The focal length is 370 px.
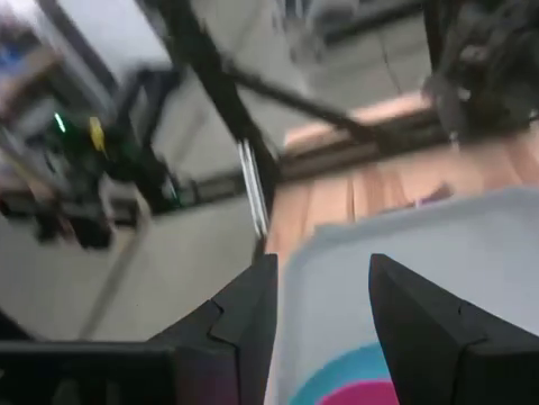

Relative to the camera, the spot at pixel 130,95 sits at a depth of 29.3 in.
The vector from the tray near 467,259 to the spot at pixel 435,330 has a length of 16.0 in.
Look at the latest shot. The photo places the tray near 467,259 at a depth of 16.3 in.
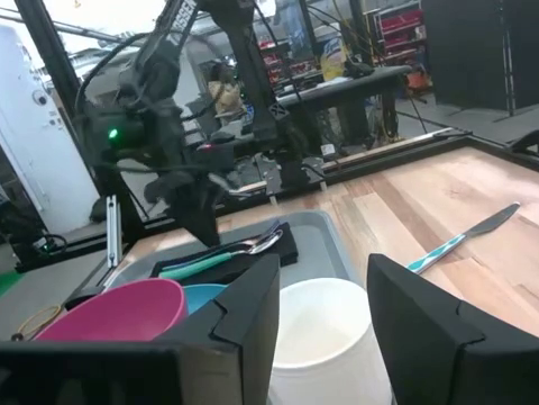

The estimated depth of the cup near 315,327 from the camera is 9.2 in.
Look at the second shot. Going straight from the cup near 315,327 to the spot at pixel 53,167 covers 160.1 in.
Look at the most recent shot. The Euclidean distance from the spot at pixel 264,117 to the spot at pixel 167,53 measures 9.0 in.
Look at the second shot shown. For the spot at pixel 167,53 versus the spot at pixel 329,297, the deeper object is the spot at pixel 167,53.
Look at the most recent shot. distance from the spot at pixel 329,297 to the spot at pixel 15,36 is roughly 166.9 in
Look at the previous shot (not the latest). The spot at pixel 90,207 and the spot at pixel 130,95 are 9.9 in apart.
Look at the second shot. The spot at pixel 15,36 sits 134.3 in from the camera.
